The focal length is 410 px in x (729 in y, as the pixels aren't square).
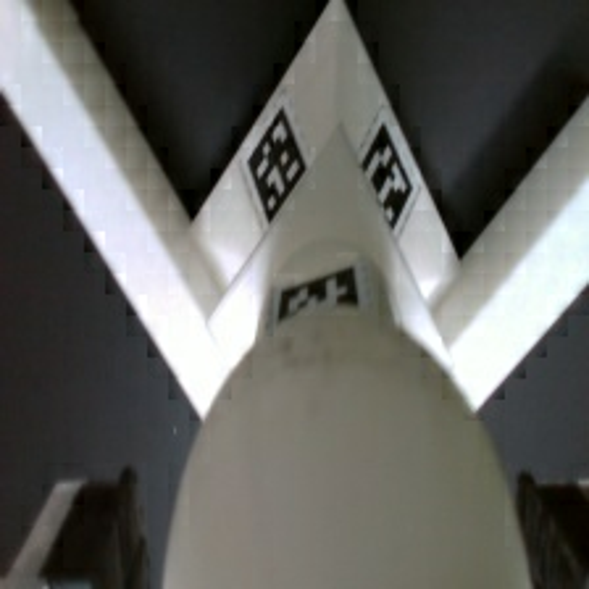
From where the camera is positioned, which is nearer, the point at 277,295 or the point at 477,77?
the point at 277,295

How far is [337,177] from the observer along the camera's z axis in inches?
4.81

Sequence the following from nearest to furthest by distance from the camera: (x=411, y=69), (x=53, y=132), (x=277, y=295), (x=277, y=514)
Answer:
(x=277, y=514)
(x=277, y=295)
(x=53, y=132)
(x=411, y=69)

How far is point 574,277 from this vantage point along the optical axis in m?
0.16

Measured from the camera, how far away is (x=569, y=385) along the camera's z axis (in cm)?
20.1

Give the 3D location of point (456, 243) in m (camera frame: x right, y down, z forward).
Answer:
(0.071, -0.012, 0.189)

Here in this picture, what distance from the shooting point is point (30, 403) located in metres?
0.21

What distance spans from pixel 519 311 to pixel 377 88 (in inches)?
2.92

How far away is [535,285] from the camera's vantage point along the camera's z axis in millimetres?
160

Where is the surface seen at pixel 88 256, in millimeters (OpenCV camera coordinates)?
(-99, -9, 195)

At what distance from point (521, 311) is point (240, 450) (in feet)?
0.46

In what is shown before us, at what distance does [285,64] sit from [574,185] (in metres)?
0.12

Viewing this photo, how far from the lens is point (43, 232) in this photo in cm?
19.3

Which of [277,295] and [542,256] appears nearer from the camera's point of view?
[277,295]

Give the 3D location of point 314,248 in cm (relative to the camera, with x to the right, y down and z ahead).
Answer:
(0.5, -0.7, 12.2)

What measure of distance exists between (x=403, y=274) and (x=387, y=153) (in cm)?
5.0

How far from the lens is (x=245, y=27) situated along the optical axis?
172 mm

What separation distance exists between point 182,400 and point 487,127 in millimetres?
159

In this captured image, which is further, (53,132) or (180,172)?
(180,172)

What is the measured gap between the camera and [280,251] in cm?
12.6

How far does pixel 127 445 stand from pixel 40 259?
6.6 centimetres

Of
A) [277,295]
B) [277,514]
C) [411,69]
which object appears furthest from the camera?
[411,69]

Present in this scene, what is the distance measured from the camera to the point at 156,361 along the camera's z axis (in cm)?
20.5
